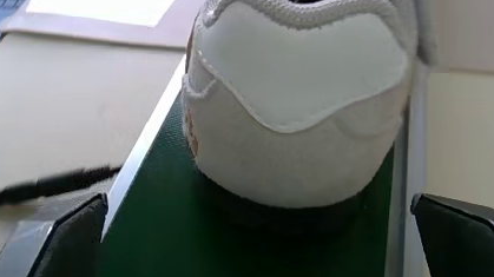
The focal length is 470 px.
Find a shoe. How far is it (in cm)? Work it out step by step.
Location: (295, 94)
Edge pixels: (191, 37), (410, 70)
Size in the image = √((410 - 191)² + (70 - 37)²) = 221 px
Actual size ≈ 5.6 cm
Distance = focal length · actual size / size in the image = 470 · 5.6 / 221 = 11.9 cm
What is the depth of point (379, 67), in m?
0.110
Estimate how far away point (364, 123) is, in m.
0.114
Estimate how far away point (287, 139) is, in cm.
11.7
